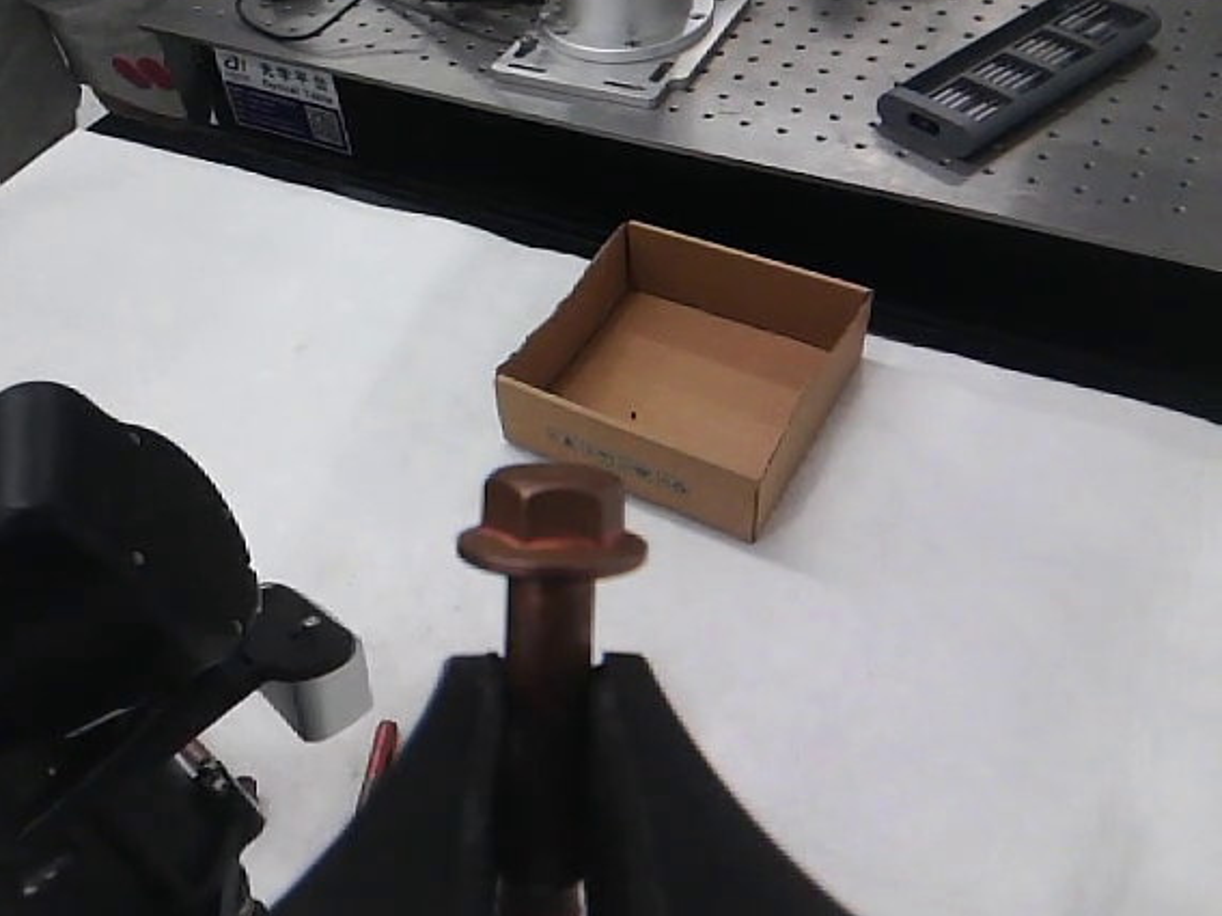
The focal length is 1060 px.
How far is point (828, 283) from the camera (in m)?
0.571
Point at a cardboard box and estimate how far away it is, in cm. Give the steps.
Location: (692, 365)
Endpoints: (557, 309), (822, 422)
Size in pixels = √((822 − 557)² + (422 − 309)²) = 288 px
Physical size ≈ 15.4 cm
Distance = focal length × physical size ÷ size in pixels = 1060 × 15.4 ÷ 288 = 56.7 cm
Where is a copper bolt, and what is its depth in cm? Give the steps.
Location: (554, 535)
Endpoints: (544, 465), (582, 871)
Size in pixels = √((582 − 544)² + (871 − 465)²) = 408 px
Physical size ≈ 4.1 cm
Distance = focal length × physical size ÷ size in pixels = 1060 × 4.1 ÷ 408 = 10.7 cm
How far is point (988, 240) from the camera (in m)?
0.597
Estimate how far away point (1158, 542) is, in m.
0.503
